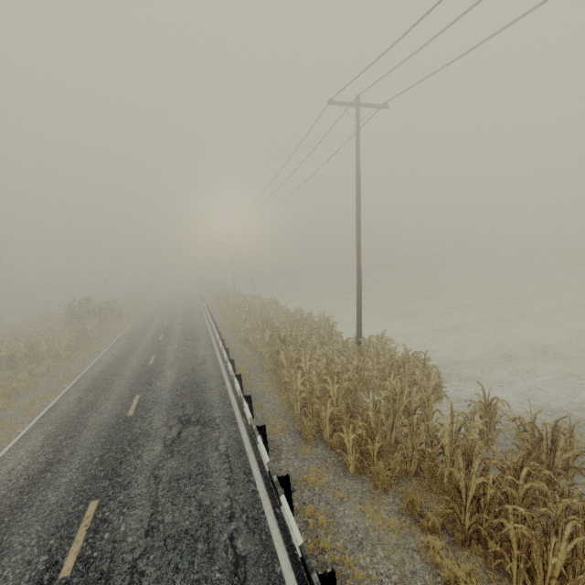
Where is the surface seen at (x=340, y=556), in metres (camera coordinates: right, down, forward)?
(0.85, 4.70, 5.21)

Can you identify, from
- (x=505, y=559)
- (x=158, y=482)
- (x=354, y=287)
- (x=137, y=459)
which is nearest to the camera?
(x=505, y=559)

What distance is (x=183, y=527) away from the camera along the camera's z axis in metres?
5.83

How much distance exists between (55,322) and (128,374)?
23.1 metres

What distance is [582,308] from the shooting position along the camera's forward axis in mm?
21531

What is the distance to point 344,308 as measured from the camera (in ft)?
101

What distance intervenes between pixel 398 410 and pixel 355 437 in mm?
1851

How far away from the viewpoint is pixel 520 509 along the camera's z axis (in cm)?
399

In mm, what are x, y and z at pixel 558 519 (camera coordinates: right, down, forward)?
(3479, 2976, 3832)

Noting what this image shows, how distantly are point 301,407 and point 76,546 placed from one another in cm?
633

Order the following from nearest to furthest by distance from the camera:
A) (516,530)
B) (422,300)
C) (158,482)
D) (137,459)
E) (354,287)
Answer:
(516,530)
(158,482)
(137,459)
(422,300)
(354,287)

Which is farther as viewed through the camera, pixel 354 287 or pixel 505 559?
pixel 354 287

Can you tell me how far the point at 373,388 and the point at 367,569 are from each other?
662 centimetres

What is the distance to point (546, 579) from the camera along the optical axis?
155 inches

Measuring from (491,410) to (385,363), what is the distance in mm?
3980

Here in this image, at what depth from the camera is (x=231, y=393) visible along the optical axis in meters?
11.8

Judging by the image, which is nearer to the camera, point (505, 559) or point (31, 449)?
point (505, 559)

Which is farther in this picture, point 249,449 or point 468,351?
point 468,351

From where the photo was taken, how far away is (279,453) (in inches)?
318

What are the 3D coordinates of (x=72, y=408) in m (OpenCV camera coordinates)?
(-8.90, 4.68, 11.84)

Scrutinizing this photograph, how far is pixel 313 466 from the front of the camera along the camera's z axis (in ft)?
23.7
